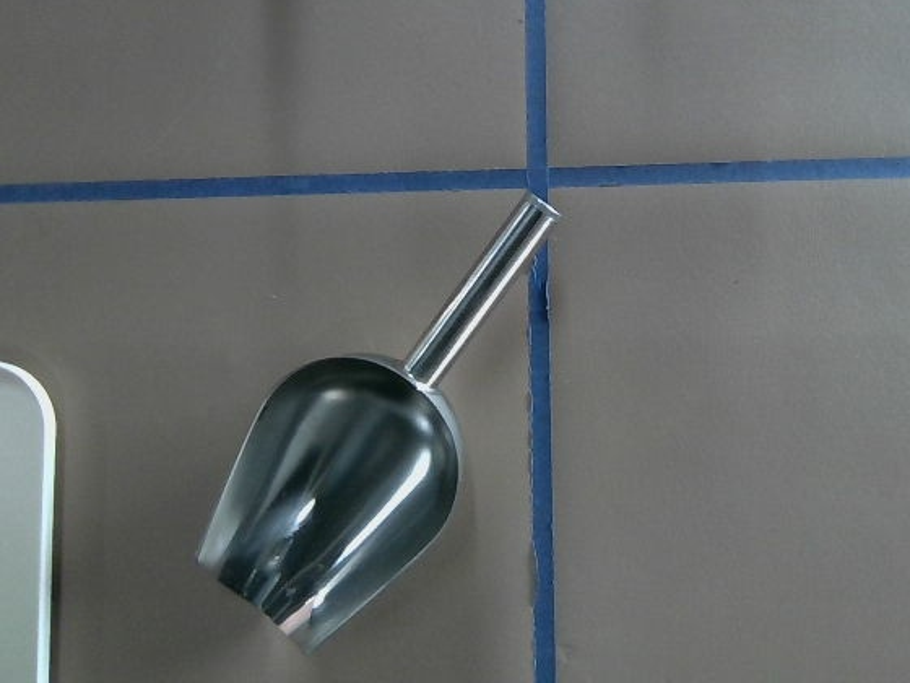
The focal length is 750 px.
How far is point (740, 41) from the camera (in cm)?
37.4
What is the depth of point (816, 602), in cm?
35.6
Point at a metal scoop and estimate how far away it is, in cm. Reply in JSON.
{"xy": [333, 503], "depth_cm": 33.8}
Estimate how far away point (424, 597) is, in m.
0.366
